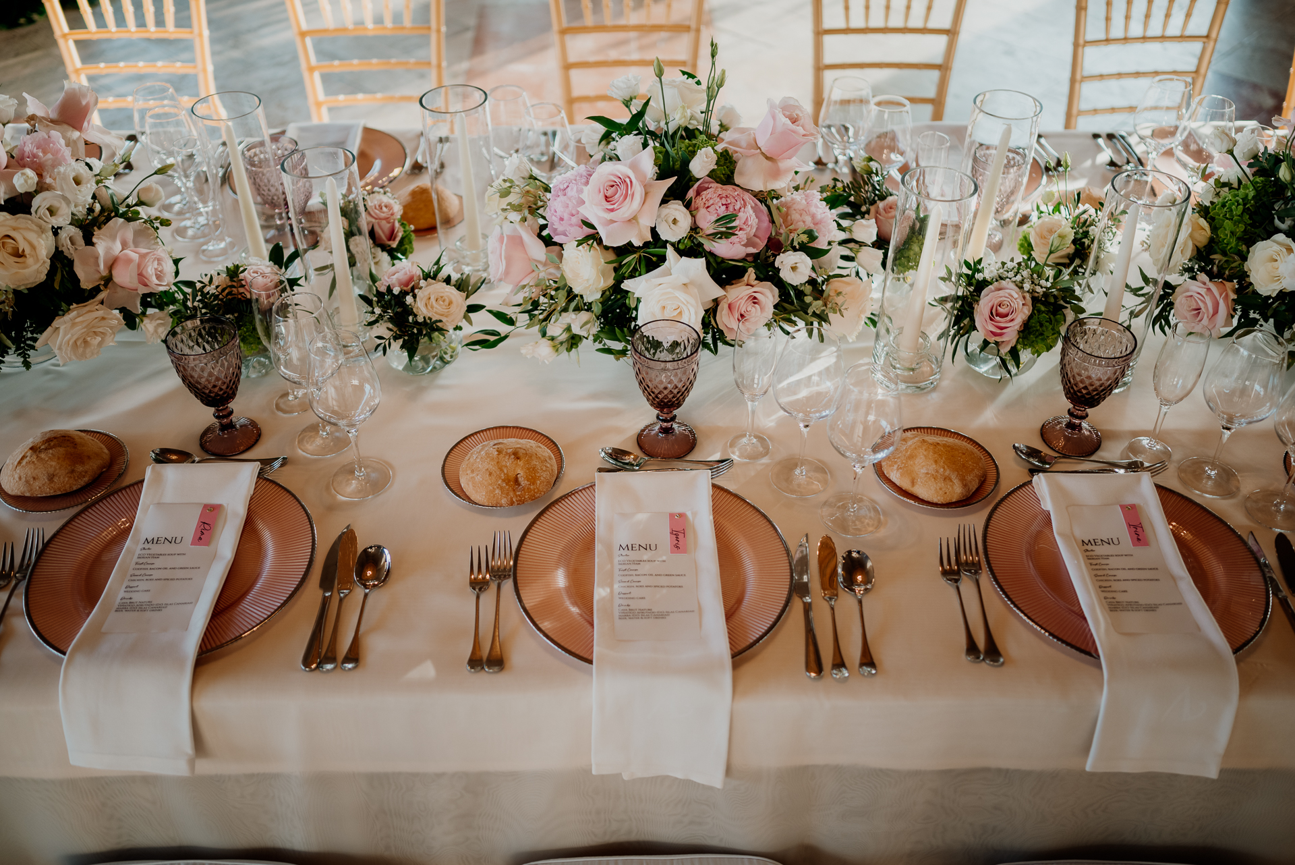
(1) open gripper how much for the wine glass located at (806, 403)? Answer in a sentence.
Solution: The physical width of the wine glass located at (806, 403) comes out to 0.08 metres.
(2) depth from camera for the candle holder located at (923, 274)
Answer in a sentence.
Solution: Along the camera's viewing axis, the candle holder located at (923, 274) is 1.50 metres out.
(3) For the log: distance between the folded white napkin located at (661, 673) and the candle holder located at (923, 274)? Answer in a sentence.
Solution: Measured in 3D, the distance from the folded white napkin located at (661, 673) to the candle holder located at (923, 274) is 0.64 metres.
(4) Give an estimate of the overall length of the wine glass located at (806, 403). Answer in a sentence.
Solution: Measured end to end, the wine glass located at (806, 403) is approximately 0.22 metres.
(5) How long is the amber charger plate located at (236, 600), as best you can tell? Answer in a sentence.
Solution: The longest visible dimension of the amber charger plate located at (236, 600) is 0.33 metres.
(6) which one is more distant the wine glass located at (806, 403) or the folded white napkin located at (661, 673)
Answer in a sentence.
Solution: Of the pair the wine glass located at (806, 403) and the folded white napkin located at (661, 673), the one farther out is the wine glass.
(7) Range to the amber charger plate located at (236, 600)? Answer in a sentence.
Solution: The amber charger plate located at (236, 600) appears at a camera distance of 1.28 metres.
